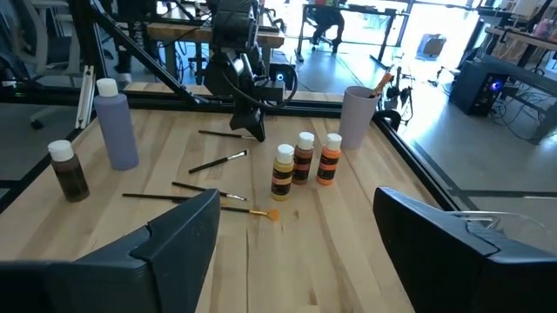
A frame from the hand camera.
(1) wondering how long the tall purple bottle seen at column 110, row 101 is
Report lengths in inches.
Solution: approx. 6.6 inches
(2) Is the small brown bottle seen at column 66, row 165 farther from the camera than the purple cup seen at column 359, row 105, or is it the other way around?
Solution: the purple cup
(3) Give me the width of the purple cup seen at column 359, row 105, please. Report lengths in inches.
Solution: approx. 2.6 inches
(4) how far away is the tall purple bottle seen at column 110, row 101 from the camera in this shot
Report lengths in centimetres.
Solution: approx. 45.4 centimetres
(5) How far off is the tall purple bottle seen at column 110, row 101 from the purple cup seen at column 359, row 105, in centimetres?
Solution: approx. 47.1 centimetres
